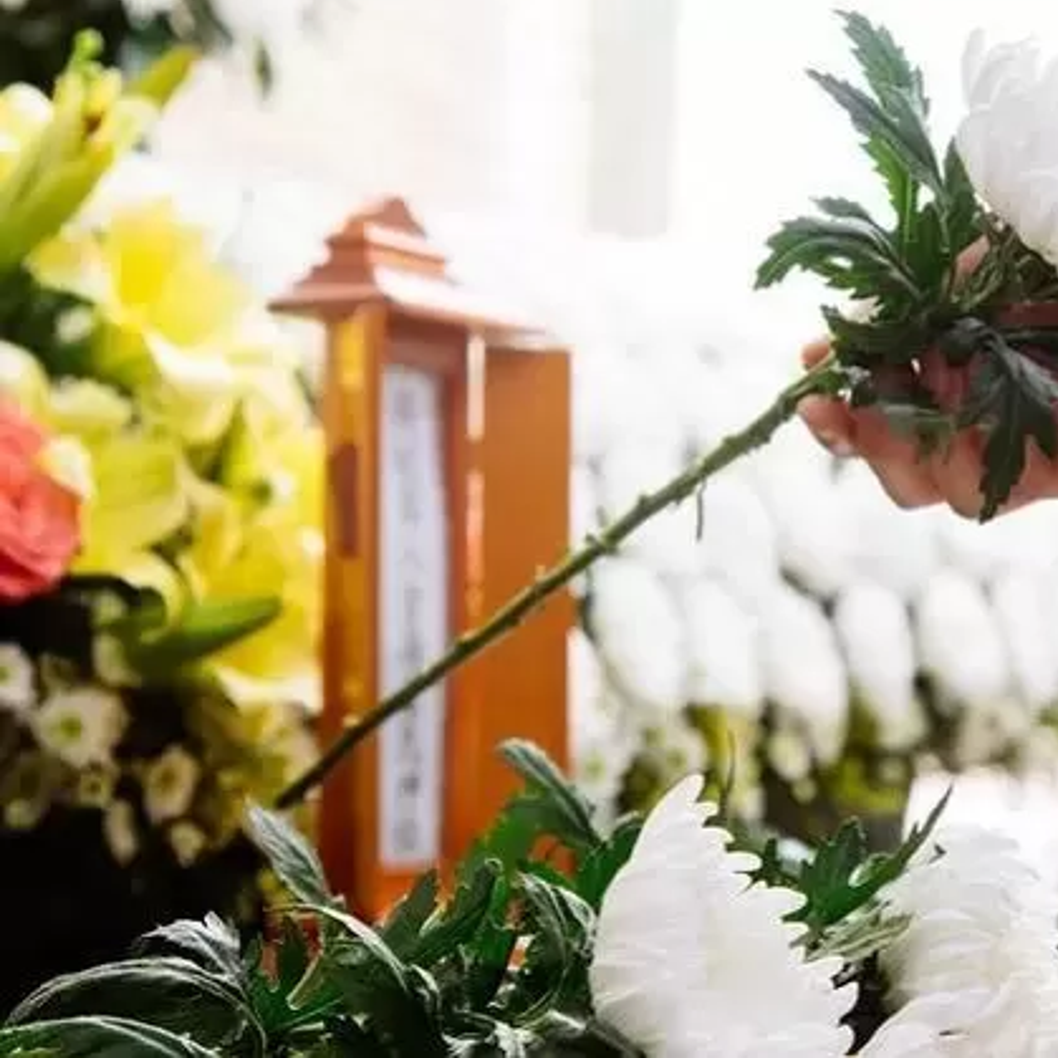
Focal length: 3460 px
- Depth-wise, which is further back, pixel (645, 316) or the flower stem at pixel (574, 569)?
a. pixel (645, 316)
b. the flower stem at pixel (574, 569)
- a
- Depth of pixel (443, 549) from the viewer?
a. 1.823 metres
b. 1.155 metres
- b
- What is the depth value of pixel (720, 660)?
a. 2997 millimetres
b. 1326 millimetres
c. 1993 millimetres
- b
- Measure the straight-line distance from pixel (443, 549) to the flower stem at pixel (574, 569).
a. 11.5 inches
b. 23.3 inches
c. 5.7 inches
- c
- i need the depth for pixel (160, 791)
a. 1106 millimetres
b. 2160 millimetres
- a
